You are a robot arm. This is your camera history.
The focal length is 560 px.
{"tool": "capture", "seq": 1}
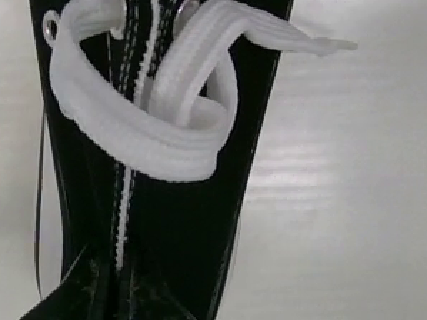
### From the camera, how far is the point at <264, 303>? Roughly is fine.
225 mm

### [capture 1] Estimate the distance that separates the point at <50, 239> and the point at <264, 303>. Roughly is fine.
89 mm

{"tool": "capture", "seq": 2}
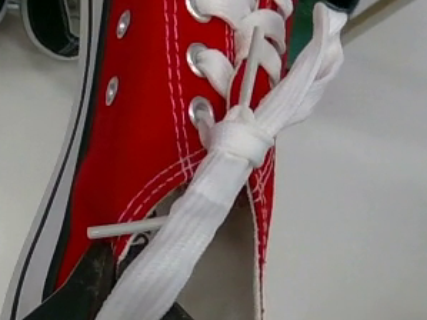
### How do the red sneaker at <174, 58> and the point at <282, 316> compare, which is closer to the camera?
the red sneaker at <174, 58>

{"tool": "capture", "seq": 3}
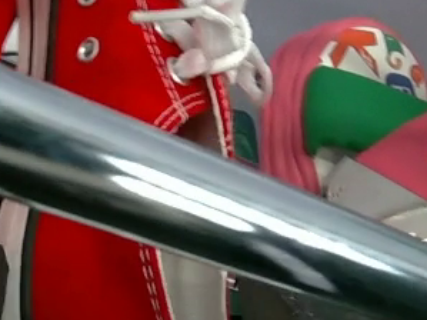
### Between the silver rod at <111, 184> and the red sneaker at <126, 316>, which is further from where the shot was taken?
the red sneaker

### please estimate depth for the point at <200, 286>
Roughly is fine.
140 mm

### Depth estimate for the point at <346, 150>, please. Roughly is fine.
248 mm

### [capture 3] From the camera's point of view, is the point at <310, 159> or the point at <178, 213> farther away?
the point at <310, 159>

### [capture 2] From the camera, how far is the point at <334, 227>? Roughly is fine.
520 mm

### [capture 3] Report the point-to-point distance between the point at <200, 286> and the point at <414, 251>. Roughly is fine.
85 mm

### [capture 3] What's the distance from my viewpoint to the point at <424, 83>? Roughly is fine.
321 mm

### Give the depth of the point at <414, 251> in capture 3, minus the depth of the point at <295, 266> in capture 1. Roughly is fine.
-162 mm

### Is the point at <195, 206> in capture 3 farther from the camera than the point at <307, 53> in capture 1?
no

